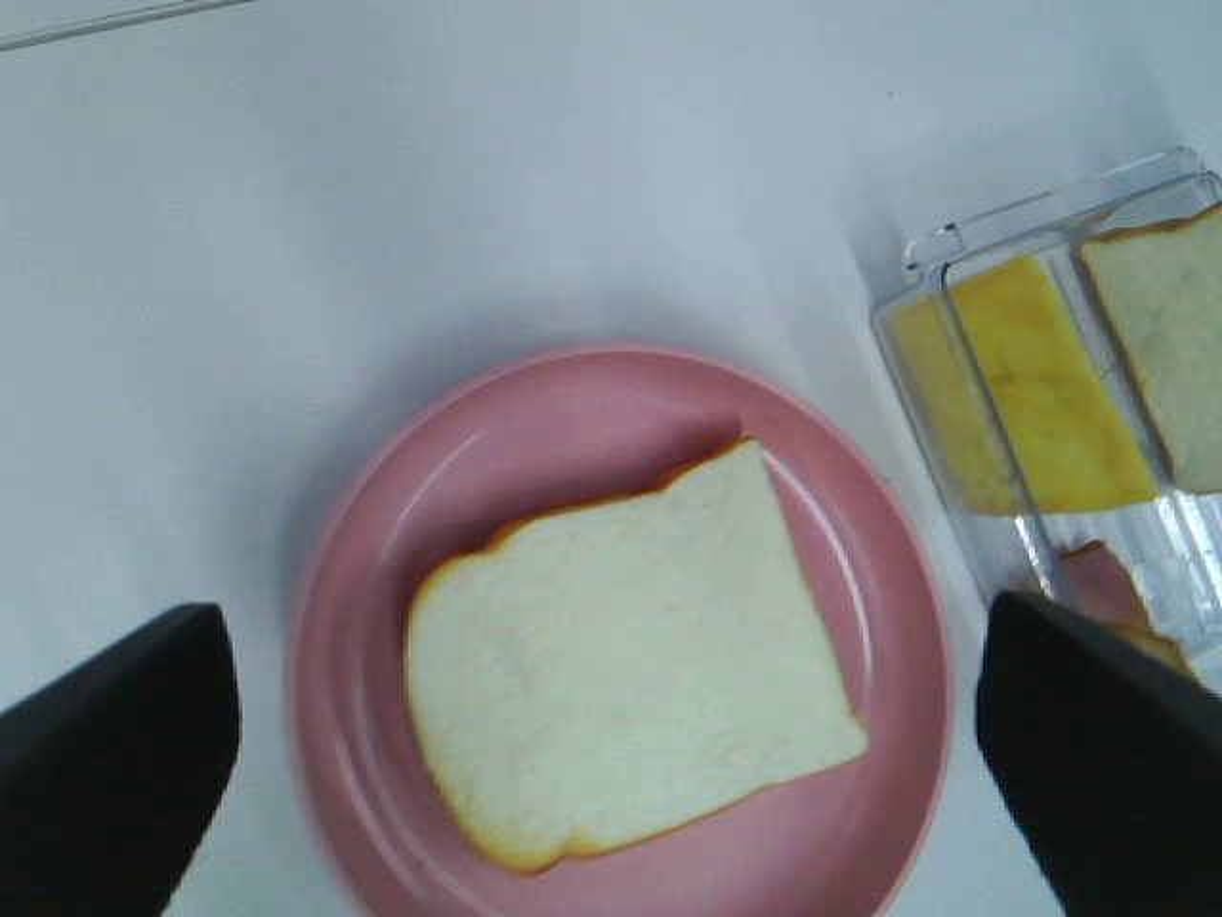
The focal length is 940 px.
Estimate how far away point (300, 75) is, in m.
0.31
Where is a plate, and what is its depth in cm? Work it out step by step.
Pixel: (575, 425)
Edges: (294, 629), (942, 629)
Span in pixels = 942 - 294 = 648 px
Real span ~ 20.6 cm
Depth = focal length * real span / span in pixels = 940 * 20.6 / 648 = 29.9 cm
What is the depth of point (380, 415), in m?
0.31
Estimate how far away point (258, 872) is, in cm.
28.1
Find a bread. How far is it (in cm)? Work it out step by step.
Pixel: (621, 669)
Edges: (420, 742), (810, 595)
Span in pixels = sqrt((810 - 420)**2 + (742 - 595)**2) = 417 px
Real span ~ 12.9 cm
Depth = focal length * real span / span in pixels = 940 * 12.9 / 417 = 29.1 cm
